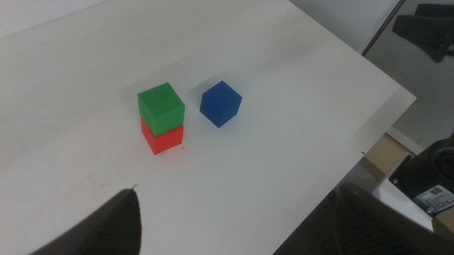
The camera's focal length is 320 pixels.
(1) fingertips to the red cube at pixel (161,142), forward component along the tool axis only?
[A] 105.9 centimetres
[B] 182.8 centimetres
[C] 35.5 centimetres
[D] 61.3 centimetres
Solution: C
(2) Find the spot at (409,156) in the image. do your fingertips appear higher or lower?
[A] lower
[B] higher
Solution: A
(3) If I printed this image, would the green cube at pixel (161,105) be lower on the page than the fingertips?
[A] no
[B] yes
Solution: A
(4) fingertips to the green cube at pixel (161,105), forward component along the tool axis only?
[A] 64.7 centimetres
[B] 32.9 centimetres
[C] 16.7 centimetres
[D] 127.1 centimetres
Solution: B
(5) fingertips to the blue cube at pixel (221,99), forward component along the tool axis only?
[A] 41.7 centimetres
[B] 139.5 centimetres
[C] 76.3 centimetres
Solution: A
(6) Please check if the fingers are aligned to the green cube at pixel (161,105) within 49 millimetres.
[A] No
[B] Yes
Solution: A
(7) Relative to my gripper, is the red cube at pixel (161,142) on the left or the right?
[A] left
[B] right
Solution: A
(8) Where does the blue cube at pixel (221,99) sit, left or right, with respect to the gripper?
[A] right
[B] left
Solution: B
